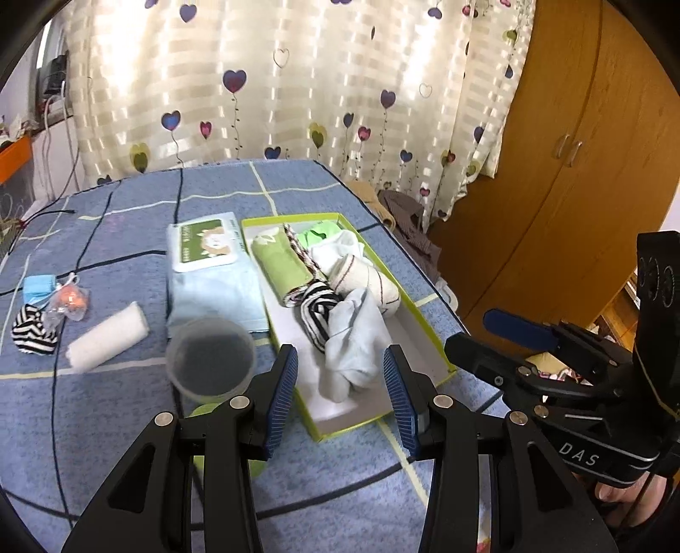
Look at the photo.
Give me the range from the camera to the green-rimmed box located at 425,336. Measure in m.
0.270
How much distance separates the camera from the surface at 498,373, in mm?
104
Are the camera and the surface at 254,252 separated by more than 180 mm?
yes
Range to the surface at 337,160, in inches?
28.0
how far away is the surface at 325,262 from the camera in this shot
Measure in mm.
298
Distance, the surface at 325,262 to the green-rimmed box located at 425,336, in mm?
140
